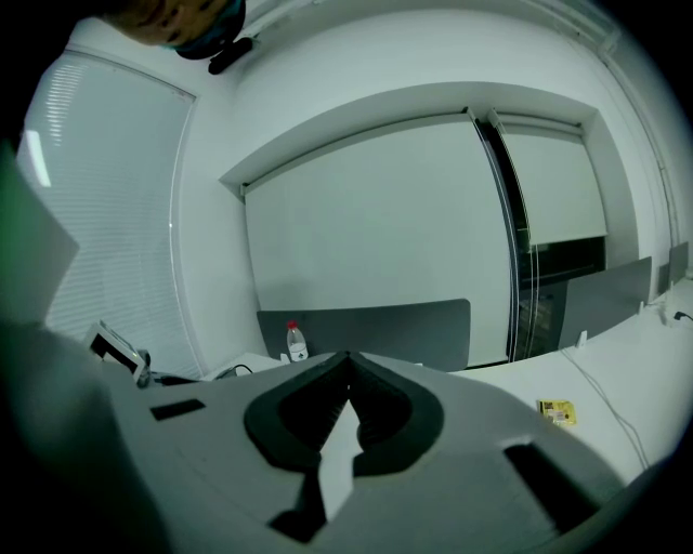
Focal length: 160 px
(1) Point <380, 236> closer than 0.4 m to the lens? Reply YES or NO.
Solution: NO
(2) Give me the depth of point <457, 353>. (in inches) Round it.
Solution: 16
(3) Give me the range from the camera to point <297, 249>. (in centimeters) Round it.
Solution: 76
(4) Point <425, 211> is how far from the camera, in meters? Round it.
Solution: 0.56
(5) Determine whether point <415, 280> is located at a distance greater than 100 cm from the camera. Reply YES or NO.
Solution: NO
